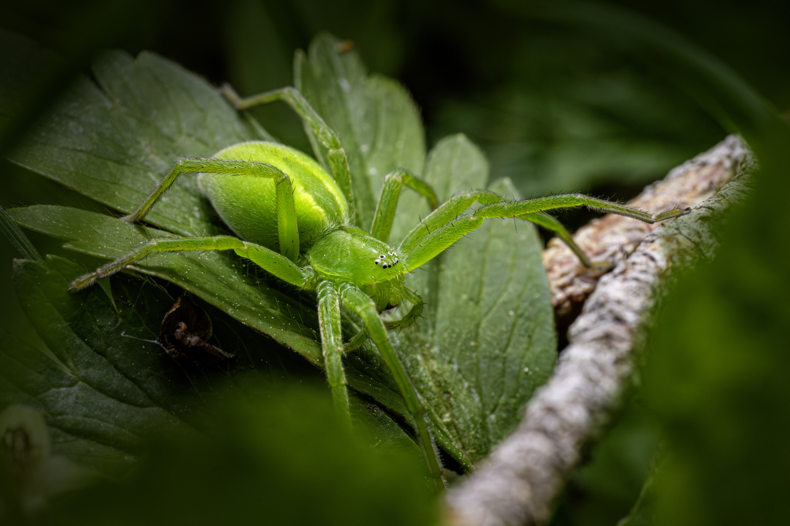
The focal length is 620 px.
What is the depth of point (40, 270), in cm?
3.2
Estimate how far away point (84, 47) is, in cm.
3.2
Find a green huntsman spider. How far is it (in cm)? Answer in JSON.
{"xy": [335, 241], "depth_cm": 4.5}
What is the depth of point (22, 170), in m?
0.038
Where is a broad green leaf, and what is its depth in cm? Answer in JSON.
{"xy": [210, 287], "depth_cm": 3.5}
